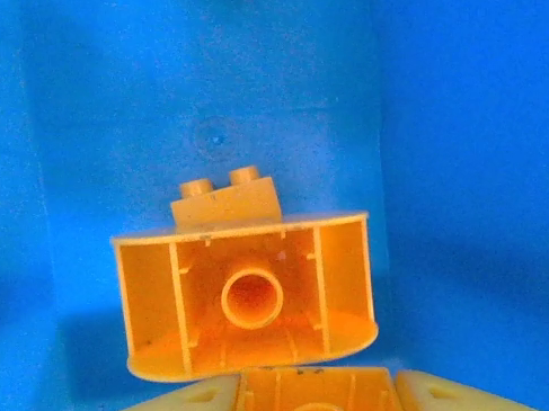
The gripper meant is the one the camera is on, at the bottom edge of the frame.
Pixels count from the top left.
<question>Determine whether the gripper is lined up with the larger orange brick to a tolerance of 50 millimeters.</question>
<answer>Yes</answer>
